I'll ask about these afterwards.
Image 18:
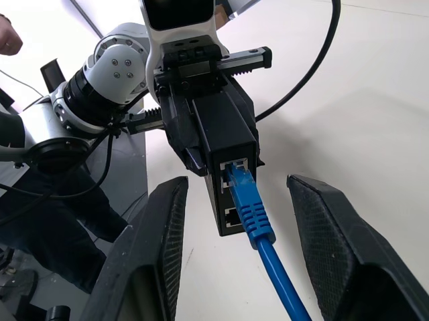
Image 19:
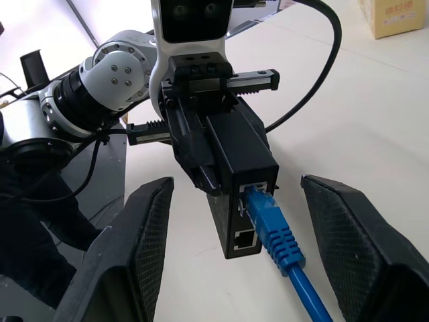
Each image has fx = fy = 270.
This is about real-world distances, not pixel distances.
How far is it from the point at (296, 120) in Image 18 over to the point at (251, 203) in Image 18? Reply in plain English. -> The segment joining the point at (296, 120) in Image 18 and the point at (251, 203) in Image 18 has a length of 22.1 cm.
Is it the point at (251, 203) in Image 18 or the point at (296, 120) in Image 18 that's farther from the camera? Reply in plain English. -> Measured from the camera, the farther of the point at (251, 203) in Image 18 and the point at (296, 120) in Image 18 is the point at (296, 120) in Image 18.
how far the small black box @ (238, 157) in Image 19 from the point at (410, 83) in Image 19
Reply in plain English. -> The actual distance between the small black box @ (238, 157) in Image 19 and the point at (410, 83) in Image 19 is close to 30.4 cm.
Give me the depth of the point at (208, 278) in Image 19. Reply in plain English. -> The distance between the camera and the point at (208, 278) in Image 19 comes out to 22.4 cm.
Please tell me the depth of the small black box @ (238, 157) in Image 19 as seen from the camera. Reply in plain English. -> Relative to the camera, the small black box @ (238, 157) in Image 19 sits at a depth of 11.2 cm.
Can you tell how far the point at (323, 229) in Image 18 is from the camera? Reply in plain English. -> The scene depth at the point at (323, 229) in Image 18 is 7.1 cm.
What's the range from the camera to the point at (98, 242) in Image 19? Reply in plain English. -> The point at (98, 242) in Image 19 lies at roughly 6.4 cm from the camera.
